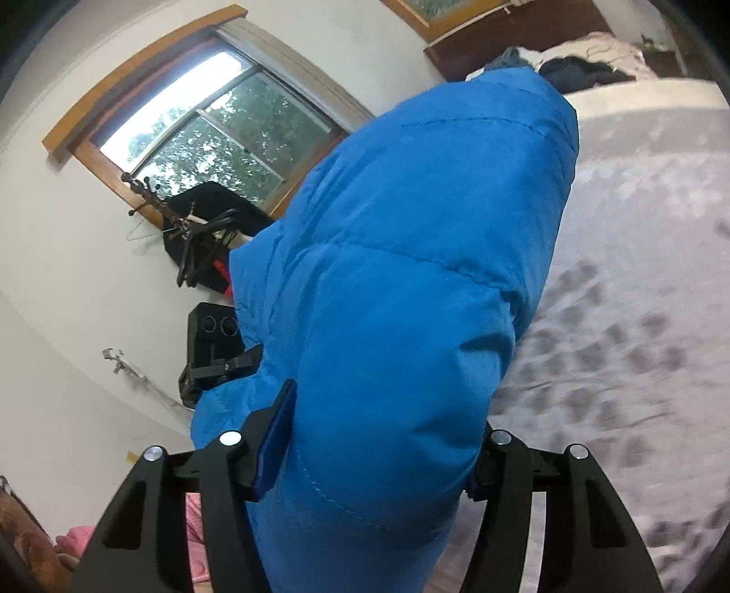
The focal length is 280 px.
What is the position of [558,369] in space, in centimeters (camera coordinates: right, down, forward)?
(15.5, 4.6, 18.4)

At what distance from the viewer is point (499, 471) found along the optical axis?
0.205 feet

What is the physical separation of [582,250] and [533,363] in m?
0.128

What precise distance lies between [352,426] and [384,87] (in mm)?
2898

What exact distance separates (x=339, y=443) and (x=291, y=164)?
6.865ft

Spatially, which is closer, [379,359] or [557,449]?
[379,359]

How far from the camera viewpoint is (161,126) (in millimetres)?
1218

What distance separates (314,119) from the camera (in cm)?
186.7

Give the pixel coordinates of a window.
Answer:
[205,119]

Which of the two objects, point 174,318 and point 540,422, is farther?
point 174,318

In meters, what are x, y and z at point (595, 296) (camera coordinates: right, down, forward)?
(0.201, -0.013, 0.183)

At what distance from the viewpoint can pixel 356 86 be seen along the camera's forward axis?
71.35 inches

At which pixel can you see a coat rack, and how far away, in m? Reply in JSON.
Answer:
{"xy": [183, 228], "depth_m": 1.101}

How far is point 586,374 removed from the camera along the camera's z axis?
162 millimetres

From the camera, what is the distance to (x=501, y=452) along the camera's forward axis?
67mm

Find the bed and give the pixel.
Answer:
(639, 319)

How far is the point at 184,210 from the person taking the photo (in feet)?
3.673

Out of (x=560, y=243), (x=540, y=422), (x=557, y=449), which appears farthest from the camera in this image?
(x=560, y=243)

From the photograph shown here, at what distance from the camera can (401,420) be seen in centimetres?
6.6

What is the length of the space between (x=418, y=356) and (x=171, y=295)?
1.595 metres
